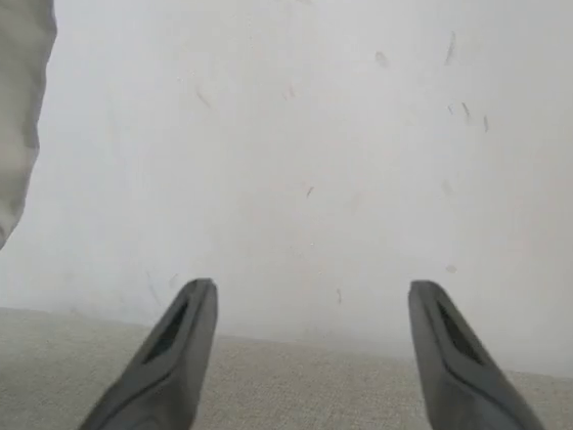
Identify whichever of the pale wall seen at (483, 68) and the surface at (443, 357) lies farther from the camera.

The pale wall seen at (483, 68).

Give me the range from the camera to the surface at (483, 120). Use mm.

~465 mm.

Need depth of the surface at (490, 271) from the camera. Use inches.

~19.9 in.

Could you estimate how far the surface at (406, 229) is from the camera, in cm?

~52.7 cm.

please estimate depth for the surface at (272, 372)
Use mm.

~436 mm.

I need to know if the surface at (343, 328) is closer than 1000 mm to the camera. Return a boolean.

True

